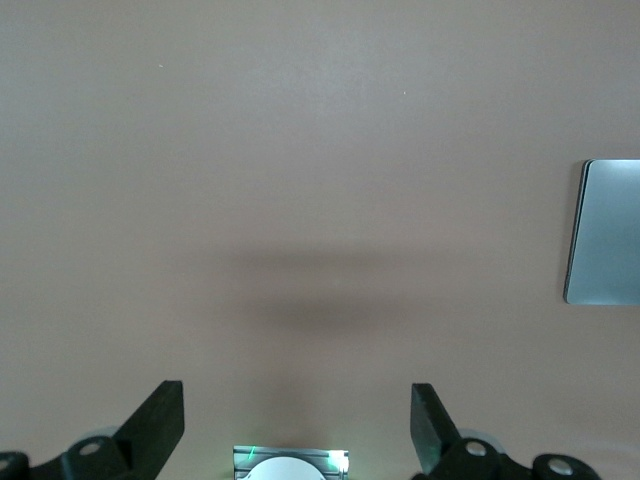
Seen from the camera, of the spot at pixel (147, 112) and the spot at pixel (580, 429) the further one is the spot at pixel (580, 429).
The distance between the lens and the spot at pixel (427, 290) is 57.7 centimetres.
The depth of the spot at pixel (331, 100) is 52.0 centimetres.
In this image, the depth of the spot at pixel (577, 430) is roughly 62.2 centimetres.
The spot at pixel (526, 263) has a depth from the camera of 56.4 centimetres.
The distance between the camera and the spot at pixel (613, 276) comes out to 55.9 centimetres.
